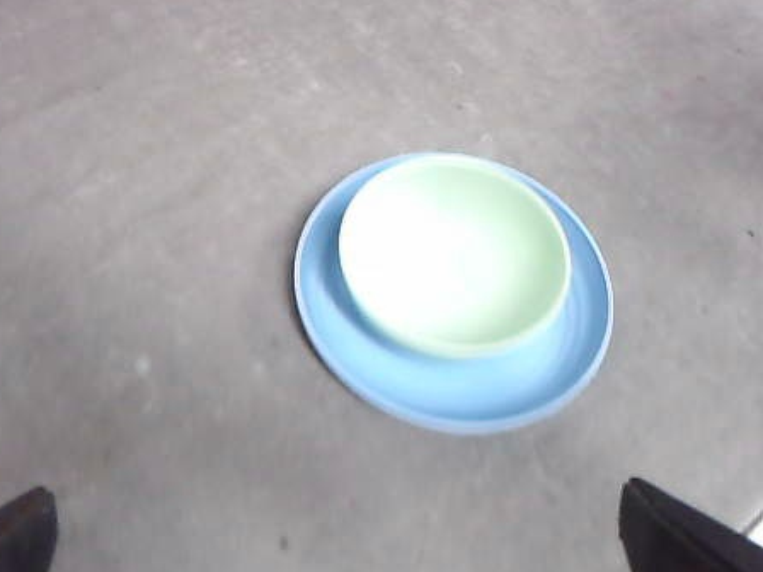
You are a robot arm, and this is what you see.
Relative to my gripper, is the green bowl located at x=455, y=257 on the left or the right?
right
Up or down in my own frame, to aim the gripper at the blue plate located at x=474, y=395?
down
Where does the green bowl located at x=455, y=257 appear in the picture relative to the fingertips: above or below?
Above.
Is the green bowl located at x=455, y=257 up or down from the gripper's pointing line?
down
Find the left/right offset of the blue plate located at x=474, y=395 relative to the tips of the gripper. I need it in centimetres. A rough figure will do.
right by 8
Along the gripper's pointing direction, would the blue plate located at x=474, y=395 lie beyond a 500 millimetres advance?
No.
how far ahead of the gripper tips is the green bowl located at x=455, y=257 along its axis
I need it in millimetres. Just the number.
390
